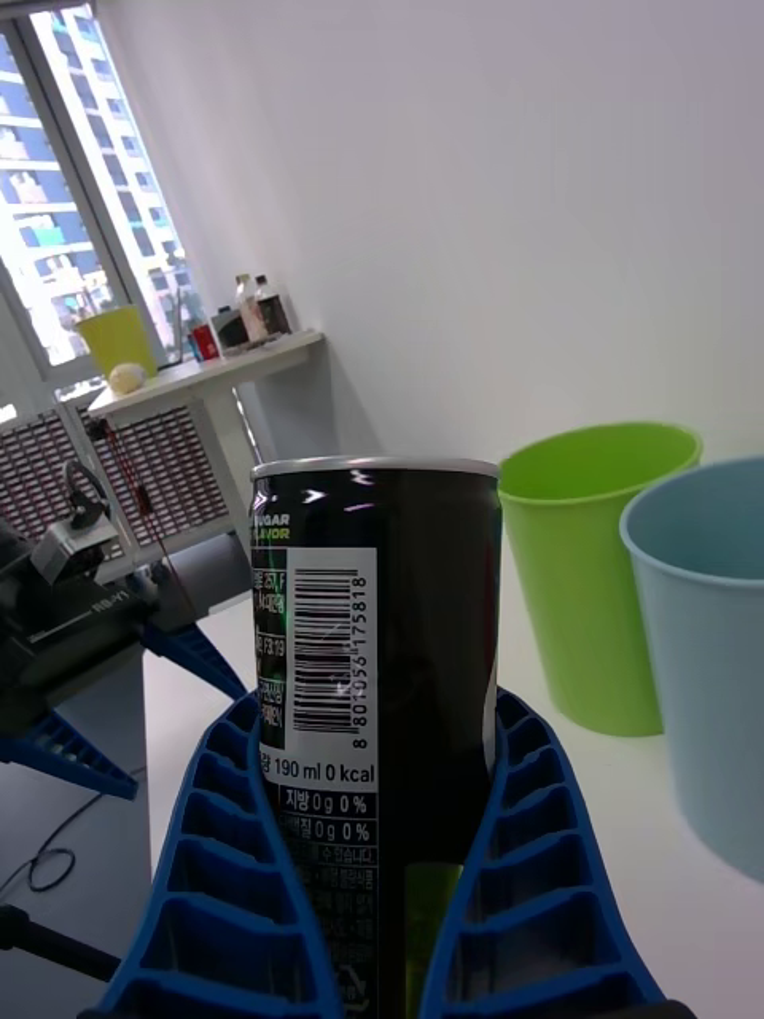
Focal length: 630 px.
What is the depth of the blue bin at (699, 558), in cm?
43.1
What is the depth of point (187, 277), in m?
3.205
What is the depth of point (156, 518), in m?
3.584
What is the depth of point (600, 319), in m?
0.684
